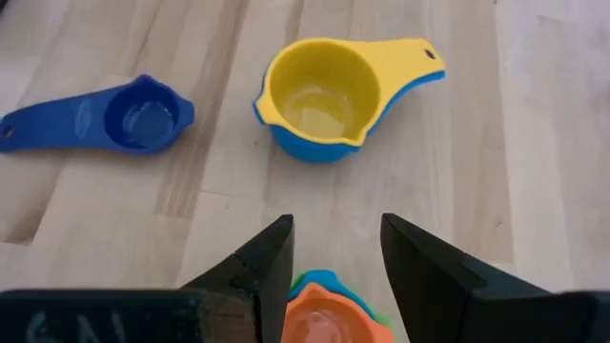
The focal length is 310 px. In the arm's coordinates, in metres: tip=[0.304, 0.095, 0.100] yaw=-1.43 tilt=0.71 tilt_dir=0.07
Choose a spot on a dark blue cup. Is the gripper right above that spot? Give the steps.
Dark blue cup: pixel (133, 113)
Spot straight below the gripper: (313, 254)
Offset right in the image ≈ -0.127 m
Offset up in the image ≈ 0.094 m
Image right, in the arm's axes = (cos(yaw), sin(yaw)) = (cos(-1.43), sin(-1.43)) = (0.140, -0.990)
Image up, in the arm's axes = (-sin(yaw), cos(yaw)) = (0.990, 0.140)
Move = offset right · image right + offset up · image up = -0.127 · (0.140, -0.990) + 0.094 · (0.990, 0.140) = (0.075, 0.139) m
New position = tip + move = (0.304, 0.095) + (0.075, 0.139) = (0.379, 0.234) m
Distance to move = √(0.075² + 0.139²) = 0.158 m
Lined up (within 0.02 m)? 0.158 ≥ 0.02, so no
